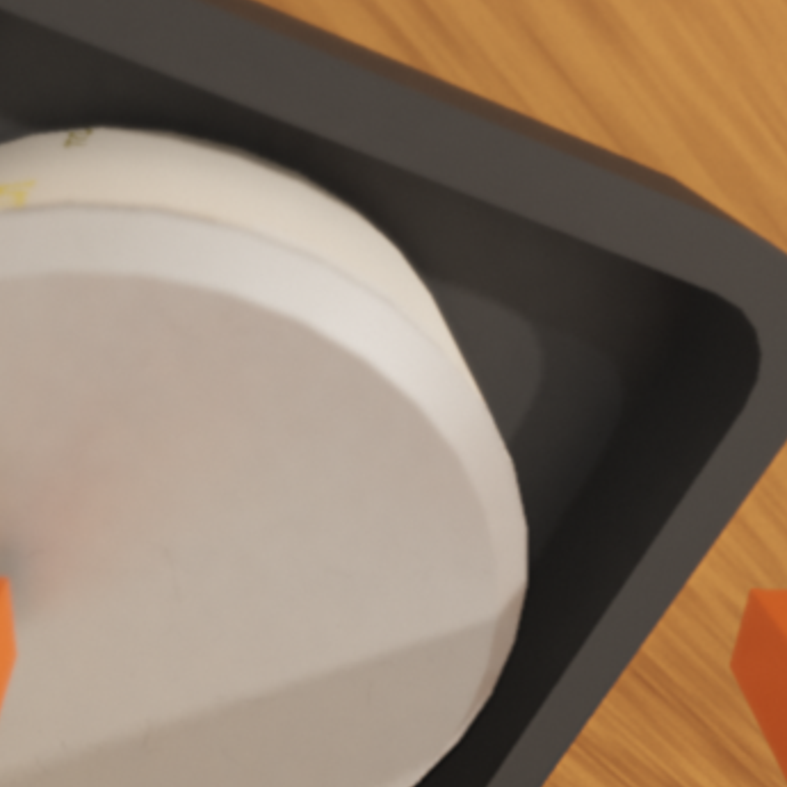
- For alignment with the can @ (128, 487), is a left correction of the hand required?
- Yes
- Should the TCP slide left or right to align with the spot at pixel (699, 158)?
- Pretty sure it's right.
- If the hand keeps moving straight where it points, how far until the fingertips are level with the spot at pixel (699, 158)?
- The spot at pixel (699, 158): 4.5 cm.
